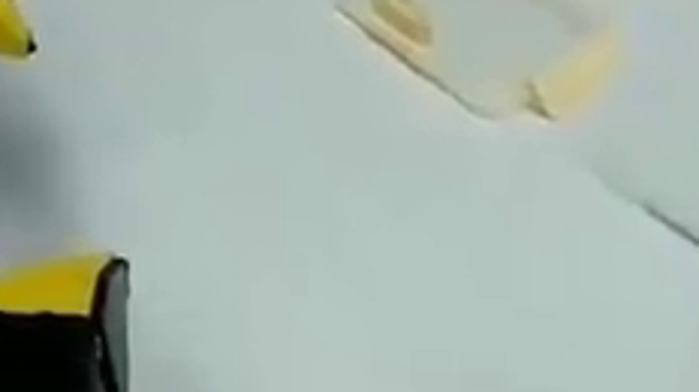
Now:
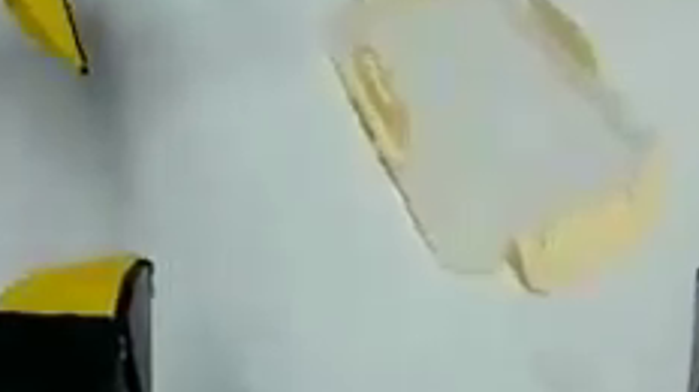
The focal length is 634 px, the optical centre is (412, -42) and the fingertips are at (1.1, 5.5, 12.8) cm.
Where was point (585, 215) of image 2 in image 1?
[570, 70]
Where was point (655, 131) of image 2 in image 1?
[607, 14]
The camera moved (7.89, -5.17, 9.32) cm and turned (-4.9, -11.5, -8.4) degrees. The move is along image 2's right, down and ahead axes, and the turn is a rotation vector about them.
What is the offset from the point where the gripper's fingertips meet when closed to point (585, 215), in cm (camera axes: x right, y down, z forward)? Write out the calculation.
Match in image 1: (570, 70)
Lens distortion: too large to triangulate
Depth: about 23.4 cm
Right of the camera: about 7.0 cm
Down from the camera: about 10.3 cm
From the fingertips = (right, down, depth) - fingertips = (7.0, 10.3, 23.4) - (1.1, 5.5, 12.8) = (5.9, 4.8, 10.6) cm
If I closed now, would that point be between the fingertips? no
